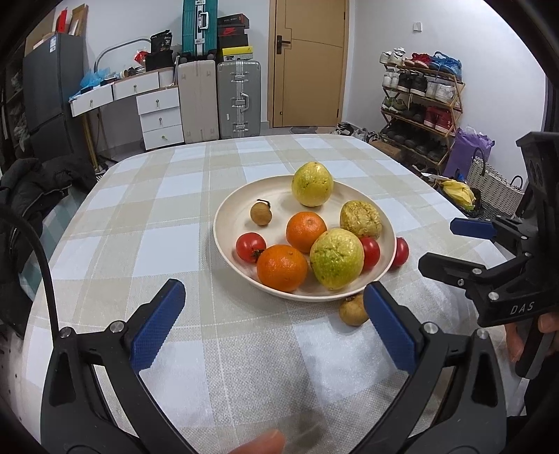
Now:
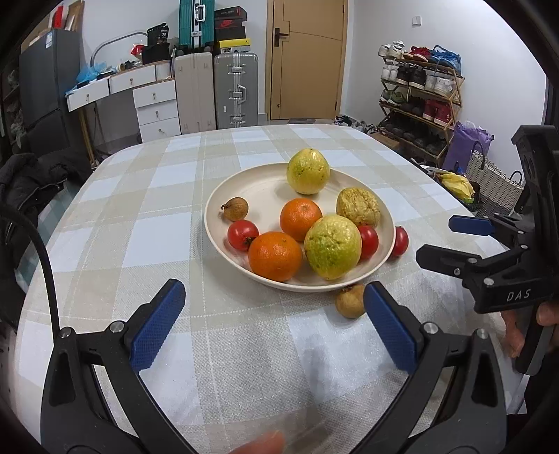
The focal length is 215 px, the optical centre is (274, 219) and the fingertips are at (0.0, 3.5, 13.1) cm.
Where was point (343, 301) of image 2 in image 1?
[346, 309]
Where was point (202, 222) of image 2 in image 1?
[211, 234]
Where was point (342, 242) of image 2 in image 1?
[346, 254]
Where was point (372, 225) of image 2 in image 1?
[374, 237]
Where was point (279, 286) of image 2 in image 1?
[286, 296]
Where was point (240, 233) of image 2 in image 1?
[249, 245]
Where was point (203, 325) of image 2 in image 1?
[213, 333]
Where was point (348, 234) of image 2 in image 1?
[351, 247]
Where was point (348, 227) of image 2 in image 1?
[351, 241]
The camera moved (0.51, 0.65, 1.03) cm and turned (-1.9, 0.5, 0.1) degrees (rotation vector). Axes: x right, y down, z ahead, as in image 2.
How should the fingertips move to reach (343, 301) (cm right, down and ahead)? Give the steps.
In image 1: (346, 309)
Lens distortion: too large to triangulate
Depth by eye ≈ 17.9 cm
Right of the camera ≈ 6.3 cm
Down from the camera ≈ 7.5 cm
From the fingertips = (right, down, depth) - fingertips = (6.3, 7.5, 17.9) - (0.0, 3.5, 13.1) = (6.3, 4.0, 4.8) cm
Would closing now pinch that exact spot? no
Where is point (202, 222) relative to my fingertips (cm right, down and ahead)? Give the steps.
In image 1: (211, 234)
Lens distortion: small
Corrected for the turn = (211, 234) rotated by (1.9, -0.5, -0.1) degrees = (209, 227)
Shift in x = 209 - 202 = 7 px, too small to triangulate
Depth by eye ≈ 26.3 cm
Right of the camera ≈ -9.1 cm
Down from the camera ≈ 0.4 cm
From the fingertips = (right, down, depth) - fingertips = (-9.1, 0.4, 26.3) - (0.0, 3.5, 13.1) = (-9.1, -3.1, 13.2) cm
Would closing now pinch that exact spot? no
